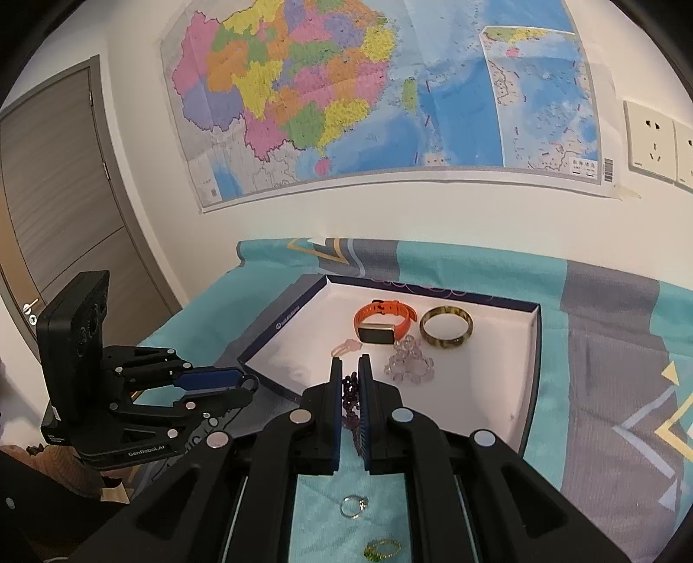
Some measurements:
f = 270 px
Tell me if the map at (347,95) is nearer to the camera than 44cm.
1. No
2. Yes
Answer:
2. Yes
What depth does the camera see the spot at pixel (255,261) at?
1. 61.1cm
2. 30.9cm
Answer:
1. 61.1cm
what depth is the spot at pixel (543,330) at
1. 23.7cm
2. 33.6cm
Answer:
1. 23.7cm
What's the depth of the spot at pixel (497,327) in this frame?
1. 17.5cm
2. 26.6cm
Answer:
2. 26.6cm
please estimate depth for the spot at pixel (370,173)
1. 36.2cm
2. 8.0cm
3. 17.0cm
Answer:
1. 36.2cm
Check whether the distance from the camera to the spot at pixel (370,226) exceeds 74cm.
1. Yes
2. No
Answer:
2. No
